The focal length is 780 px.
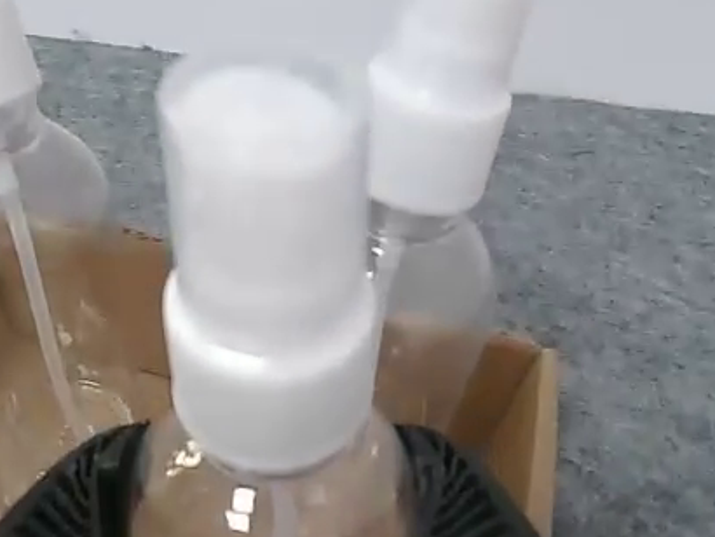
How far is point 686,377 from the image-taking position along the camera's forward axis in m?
0.25

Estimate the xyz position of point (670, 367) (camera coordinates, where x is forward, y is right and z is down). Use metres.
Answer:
(0.255, 0.098, 0.031)

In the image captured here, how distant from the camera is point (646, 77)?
36.0 centimetres

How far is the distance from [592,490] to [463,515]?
5.04 inches

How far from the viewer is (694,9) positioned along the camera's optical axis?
33.5 cm

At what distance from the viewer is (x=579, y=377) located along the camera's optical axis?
247 mm

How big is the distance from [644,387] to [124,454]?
0.602ft

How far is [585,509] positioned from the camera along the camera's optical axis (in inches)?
8.32

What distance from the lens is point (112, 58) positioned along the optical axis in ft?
1.13

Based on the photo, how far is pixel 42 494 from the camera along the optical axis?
0.10 m

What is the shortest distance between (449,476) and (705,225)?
0.23 metres

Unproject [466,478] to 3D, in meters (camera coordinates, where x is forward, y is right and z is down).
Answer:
(0.108, 0.015, 0.029)

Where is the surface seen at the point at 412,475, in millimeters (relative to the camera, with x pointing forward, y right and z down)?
(111, 8, 29)

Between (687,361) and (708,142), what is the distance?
4.97 inches

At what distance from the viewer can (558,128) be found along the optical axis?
34.0 cm

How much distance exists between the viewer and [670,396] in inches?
9.69

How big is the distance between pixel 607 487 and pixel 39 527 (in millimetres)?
166
